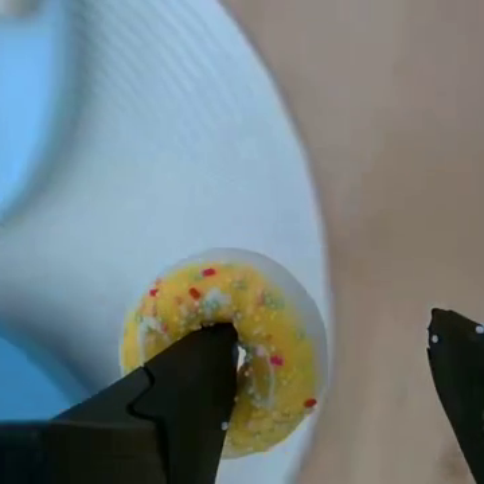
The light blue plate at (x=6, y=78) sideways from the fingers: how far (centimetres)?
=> Left by 14.2 cm.
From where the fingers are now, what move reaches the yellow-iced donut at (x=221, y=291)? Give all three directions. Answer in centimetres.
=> Left by 2.5 cm, then up by 1.3 cm, then back by 1.0 cm.
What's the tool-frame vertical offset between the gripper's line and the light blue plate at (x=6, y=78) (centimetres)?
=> Up by 6.0 cm.
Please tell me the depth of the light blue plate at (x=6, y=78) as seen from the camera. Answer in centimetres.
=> Approximately 20.0 cm.
